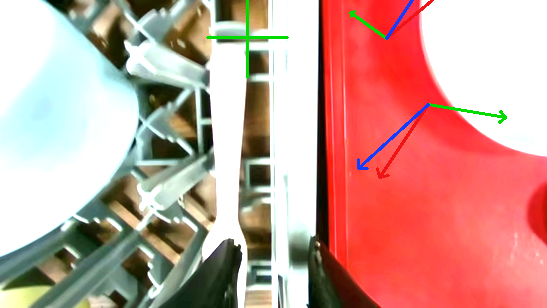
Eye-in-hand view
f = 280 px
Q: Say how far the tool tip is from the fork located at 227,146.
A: roughly 8 cm
